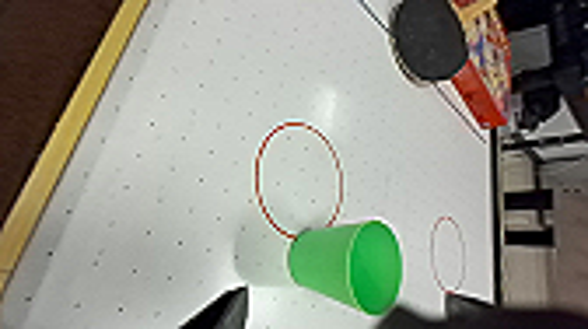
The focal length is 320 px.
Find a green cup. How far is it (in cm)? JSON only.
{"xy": [344, 267], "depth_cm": 24.2}
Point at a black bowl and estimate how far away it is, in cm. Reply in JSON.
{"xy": [428, 40], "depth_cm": 50.4}
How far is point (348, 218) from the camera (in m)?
0.368
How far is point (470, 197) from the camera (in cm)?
59.1
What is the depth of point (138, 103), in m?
0.235
